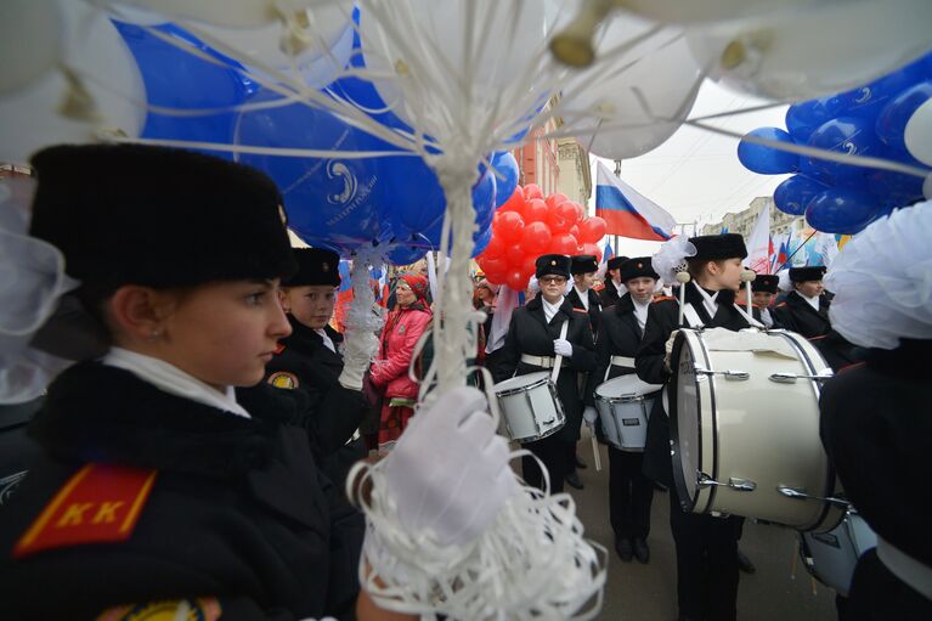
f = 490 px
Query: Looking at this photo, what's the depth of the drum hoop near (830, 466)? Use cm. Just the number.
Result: 124.5
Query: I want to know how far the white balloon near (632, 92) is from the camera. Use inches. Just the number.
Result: 27.7
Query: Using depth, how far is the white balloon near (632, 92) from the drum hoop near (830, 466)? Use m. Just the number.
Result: 1.118
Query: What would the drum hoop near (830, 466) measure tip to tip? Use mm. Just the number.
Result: 506
